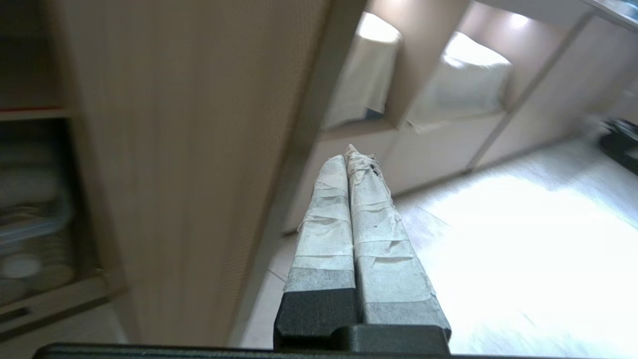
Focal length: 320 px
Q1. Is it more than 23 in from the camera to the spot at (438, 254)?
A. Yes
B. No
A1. A

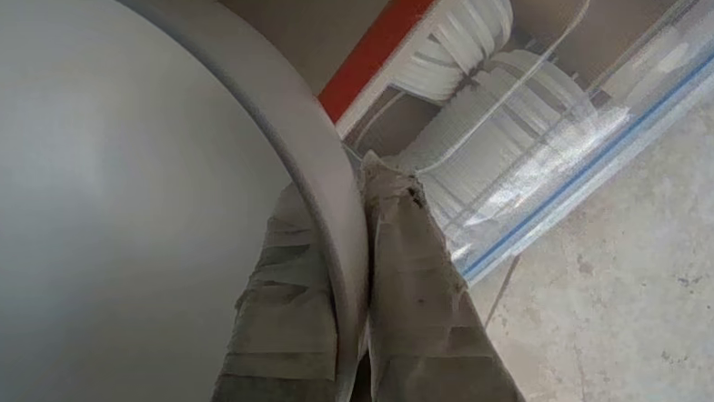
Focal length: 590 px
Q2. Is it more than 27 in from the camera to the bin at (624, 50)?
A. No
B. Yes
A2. A

